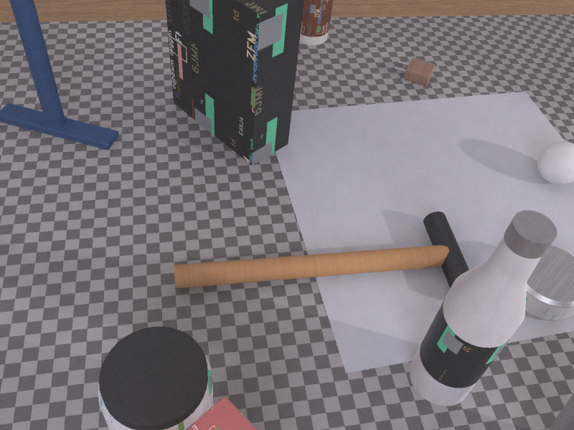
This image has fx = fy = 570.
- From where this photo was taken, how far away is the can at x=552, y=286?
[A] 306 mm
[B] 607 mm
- B
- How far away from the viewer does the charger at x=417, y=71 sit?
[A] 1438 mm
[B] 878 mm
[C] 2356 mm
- B
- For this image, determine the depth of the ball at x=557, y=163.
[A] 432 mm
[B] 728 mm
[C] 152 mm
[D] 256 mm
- B
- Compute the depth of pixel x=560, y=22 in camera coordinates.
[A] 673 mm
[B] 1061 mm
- B
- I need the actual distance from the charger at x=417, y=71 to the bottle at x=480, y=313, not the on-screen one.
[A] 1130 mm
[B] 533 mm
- B
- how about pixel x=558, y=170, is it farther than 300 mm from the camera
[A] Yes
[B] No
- A
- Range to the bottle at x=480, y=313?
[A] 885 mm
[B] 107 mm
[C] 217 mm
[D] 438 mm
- D
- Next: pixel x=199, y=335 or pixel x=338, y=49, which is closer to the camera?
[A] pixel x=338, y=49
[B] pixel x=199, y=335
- B
